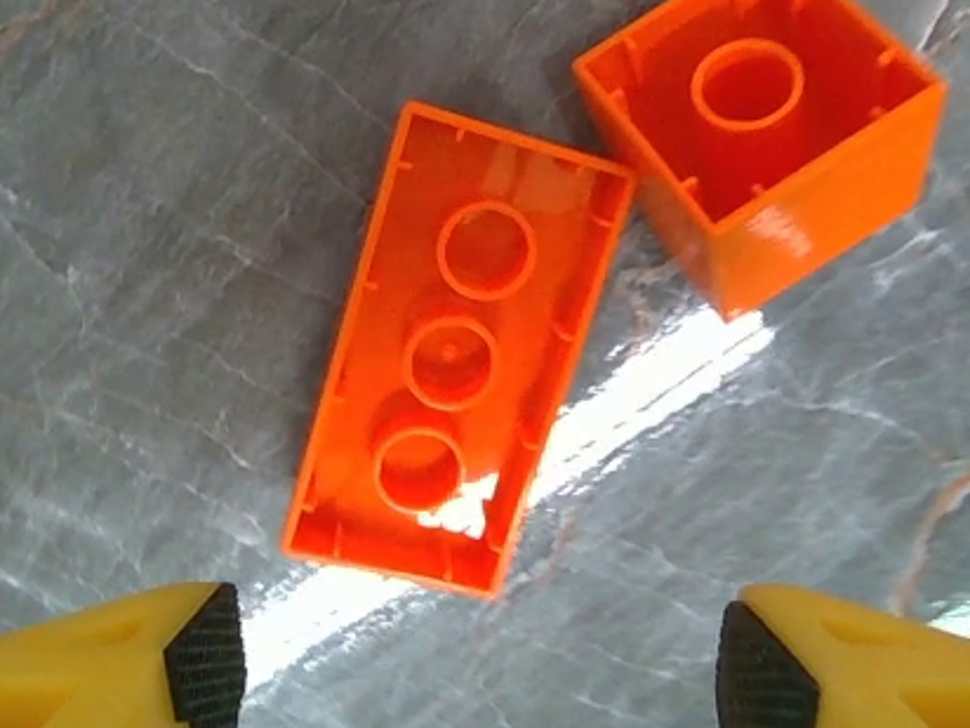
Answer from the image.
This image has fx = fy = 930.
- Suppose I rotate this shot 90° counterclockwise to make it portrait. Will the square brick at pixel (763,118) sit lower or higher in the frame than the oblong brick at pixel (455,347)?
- higher
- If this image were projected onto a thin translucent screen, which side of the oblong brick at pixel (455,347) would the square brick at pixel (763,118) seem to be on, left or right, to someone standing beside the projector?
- right
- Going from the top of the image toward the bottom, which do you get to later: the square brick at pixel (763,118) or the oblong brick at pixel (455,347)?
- the oblong brick
